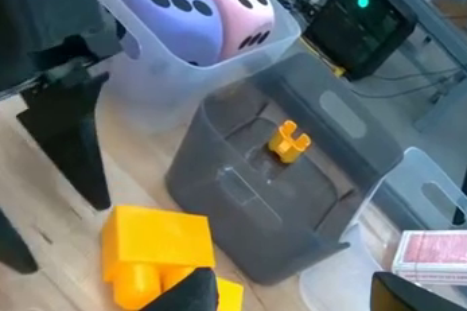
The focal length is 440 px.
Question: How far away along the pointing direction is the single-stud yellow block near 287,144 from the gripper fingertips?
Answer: about 323 millimetres

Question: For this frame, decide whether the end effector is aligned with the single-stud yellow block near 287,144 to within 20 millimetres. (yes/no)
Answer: no

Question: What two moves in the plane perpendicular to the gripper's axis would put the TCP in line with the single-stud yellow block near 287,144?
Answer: 21 millimetres right, 31 millimetres down

